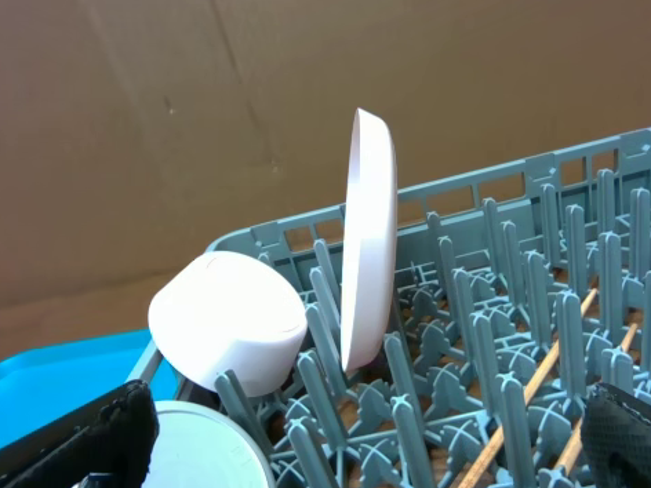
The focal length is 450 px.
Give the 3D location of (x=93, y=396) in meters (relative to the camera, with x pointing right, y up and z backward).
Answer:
(-0.228, -0.151, -0.464)

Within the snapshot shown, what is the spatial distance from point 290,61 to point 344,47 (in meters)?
0.068

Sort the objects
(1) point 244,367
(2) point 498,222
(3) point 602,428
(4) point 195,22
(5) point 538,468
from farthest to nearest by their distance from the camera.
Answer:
(4) point 195,22 > (2) point 498,222 > (1) point 244,367 > (5) point 538,468 > (3) point 602,428

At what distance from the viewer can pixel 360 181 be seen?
0.247m

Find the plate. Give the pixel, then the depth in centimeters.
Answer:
[371, 230], 24.0 centimeters

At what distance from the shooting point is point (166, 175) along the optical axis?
0.635 m

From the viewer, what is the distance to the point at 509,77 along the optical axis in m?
0.527

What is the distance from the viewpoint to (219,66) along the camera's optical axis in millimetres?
562

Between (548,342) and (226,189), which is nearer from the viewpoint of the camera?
(548,342)

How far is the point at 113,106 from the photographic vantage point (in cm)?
59.9

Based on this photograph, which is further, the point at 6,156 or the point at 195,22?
the point at 6,156

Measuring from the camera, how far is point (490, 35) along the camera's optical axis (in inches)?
20.06

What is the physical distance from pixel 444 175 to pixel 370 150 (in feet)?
1.201

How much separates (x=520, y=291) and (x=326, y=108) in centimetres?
33.7

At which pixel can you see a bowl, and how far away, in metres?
[226,320], 0.318 metres

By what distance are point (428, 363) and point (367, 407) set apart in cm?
6.8

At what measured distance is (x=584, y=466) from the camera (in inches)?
9.18

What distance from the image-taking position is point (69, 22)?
56.0cm

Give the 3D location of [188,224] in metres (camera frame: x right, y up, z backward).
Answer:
(-0.195, 0.029, -0.665)
